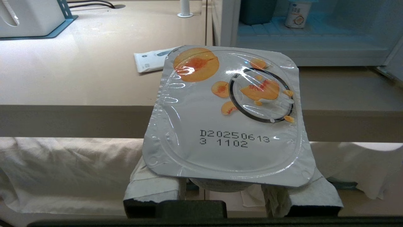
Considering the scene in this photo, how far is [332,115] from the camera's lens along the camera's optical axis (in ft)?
1.213

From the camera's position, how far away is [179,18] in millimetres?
700

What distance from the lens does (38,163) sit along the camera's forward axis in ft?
2.311

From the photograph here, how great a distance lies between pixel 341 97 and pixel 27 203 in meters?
1.014

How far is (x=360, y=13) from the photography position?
0.473 m

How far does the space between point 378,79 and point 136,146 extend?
653 mm

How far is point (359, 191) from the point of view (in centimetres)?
75.5

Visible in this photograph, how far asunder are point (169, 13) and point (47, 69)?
17.76 inches

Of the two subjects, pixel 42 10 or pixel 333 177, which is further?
pixel 333 177

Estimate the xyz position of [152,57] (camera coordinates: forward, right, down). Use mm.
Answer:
(480, -116, -131)

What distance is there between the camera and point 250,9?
471 millimetres

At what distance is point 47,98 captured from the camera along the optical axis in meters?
0.381

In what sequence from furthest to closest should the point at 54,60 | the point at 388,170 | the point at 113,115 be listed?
the point at 388,170
the point at 54,60
the point at 113,115

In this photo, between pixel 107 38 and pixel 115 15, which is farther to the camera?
pixel 115 15

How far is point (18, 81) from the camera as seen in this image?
42.4 cm

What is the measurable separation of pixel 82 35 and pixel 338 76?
68.2 cm

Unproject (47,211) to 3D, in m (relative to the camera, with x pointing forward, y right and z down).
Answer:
(0.718, -0.547, 0.345)

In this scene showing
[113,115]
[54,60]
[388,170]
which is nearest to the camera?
[113,115]

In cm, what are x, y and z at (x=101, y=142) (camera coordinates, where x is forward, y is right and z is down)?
(69.5, -34.0, 9.8)

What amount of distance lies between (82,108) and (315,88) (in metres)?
0.445

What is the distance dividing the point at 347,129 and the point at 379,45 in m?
0.199

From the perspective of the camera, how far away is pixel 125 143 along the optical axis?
26.80 inches

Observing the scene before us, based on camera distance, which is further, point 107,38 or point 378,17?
point 107,38
